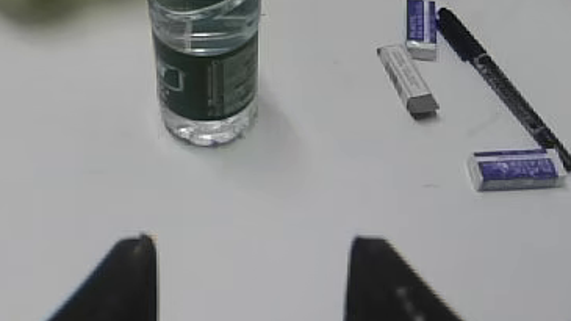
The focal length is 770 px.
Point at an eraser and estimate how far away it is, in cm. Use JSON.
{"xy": [495, 169], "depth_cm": 43.2}
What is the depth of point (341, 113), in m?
0.472
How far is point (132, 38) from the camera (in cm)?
51.5
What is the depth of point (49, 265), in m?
0.397
